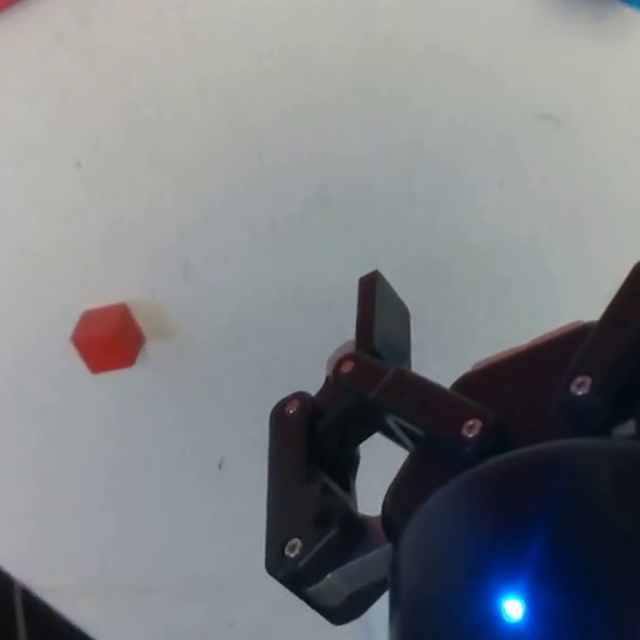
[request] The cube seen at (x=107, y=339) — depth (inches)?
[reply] Looks like 19.2 in.
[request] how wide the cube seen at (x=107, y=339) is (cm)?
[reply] Roughly 3.8 cm.
